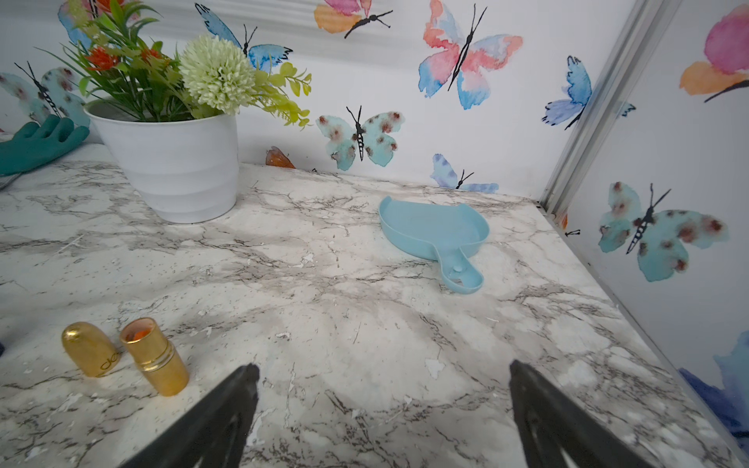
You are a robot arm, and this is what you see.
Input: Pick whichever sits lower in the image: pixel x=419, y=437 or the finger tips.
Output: pixel x=419, y=437
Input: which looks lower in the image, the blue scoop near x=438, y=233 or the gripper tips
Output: the gripper tips
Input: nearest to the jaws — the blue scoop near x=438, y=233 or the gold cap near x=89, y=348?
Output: gold cap
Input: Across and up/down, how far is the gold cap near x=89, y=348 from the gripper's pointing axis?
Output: 18.8 cm left, then 5.1 cm down
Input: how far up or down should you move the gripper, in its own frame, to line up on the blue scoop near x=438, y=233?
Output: 6.2 cm down
